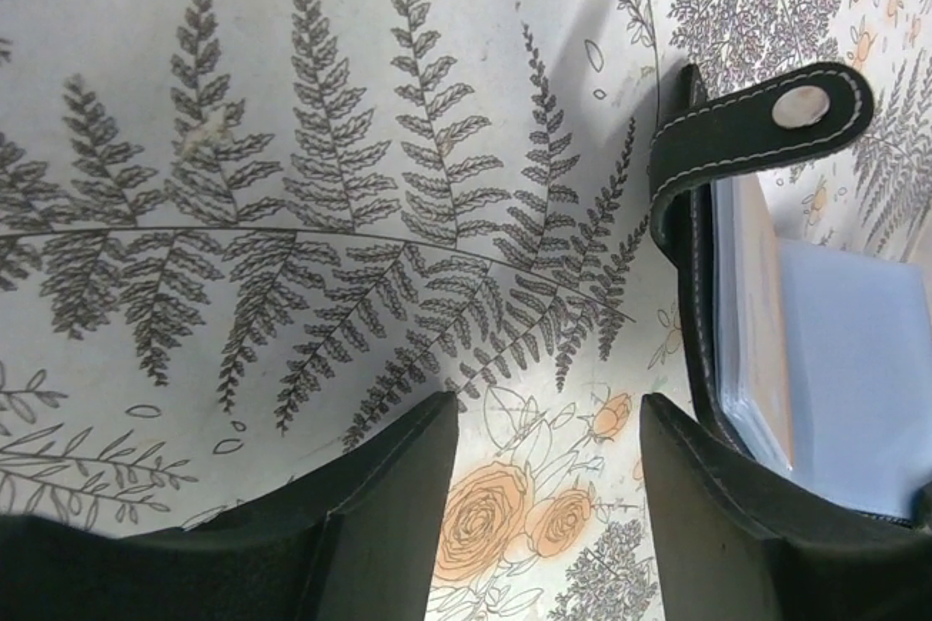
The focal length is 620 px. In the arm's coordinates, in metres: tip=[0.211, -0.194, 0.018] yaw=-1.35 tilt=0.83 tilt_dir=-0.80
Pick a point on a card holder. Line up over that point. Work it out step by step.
Card holder: pixel (720, 140)
Where the gripper would land: (500, 374)
Gap right in the image ≈ 0.033 m
Gap up in the image ≈ 0.061 m
Image right, in the arm's axes = (cos(yaw), sin(yaw)) = (cos(-1.35), sin(-1.35)) = (0.219, -0.976)
Image up, in the arm's axes = (-sin(yaw), cos(yaw)) = (0.976, 0.219)
Move = gap right × image right + gap up × image up = 0.033 × (0.219, -0.976) + 0.061 × (0.976, 0.219) = (0.067, -0.019) m
Goal = tip + move = (0.211, -0.194) + (0.067, -0.019) = (0.278, -0.213) m
Length of the move = √(0.067² + (-0.019)²) = 0.070 m
Lined up already (within 0.02 m)? 0.070 ≥ 0.02, so no
